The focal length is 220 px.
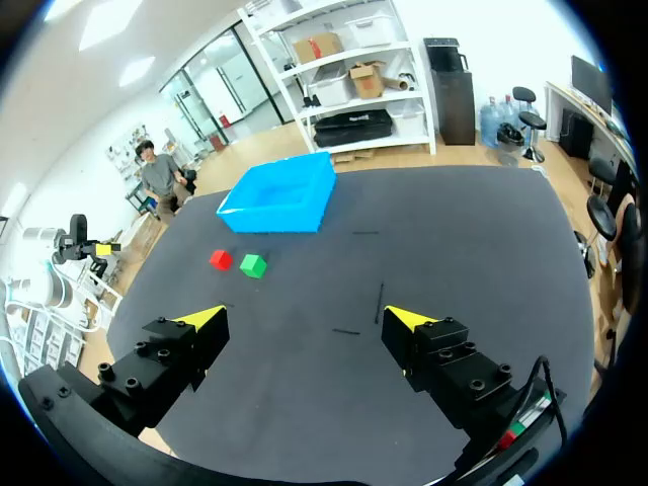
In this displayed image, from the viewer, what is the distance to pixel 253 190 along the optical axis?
526 millimetres

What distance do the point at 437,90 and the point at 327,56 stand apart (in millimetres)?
907

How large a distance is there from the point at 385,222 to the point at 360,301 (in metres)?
0.143

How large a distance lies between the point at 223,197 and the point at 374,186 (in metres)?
0.481

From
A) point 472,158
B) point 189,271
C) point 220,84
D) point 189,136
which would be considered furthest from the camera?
point 189,136

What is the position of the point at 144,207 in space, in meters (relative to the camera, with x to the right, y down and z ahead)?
(-3.077, -0.531, 3.014)

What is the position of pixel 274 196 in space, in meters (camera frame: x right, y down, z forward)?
(-0.092, -0.096, 0.516)

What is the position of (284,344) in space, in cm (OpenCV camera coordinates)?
(-4.0, 15.1, 27.0)

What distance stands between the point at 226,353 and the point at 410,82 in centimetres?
193.7

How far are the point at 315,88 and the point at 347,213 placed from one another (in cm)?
146.9

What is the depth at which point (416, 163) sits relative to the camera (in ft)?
4.930

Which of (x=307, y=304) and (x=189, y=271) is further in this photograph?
(x=189, y=271)

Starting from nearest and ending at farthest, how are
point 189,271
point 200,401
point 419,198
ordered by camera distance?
point 200,401, point 419,198, point 189,271

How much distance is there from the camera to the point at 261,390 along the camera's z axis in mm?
230

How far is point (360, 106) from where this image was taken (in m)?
1.728

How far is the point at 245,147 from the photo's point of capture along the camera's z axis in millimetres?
3312

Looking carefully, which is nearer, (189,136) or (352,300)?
(352,300)

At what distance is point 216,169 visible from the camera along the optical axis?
3.158 metres

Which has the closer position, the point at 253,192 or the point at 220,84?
the point at 253,192

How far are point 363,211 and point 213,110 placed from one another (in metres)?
4.341

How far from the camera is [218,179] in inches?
108.38

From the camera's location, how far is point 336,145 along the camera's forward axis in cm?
181.3

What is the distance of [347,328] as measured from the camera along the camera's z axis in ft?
0.835
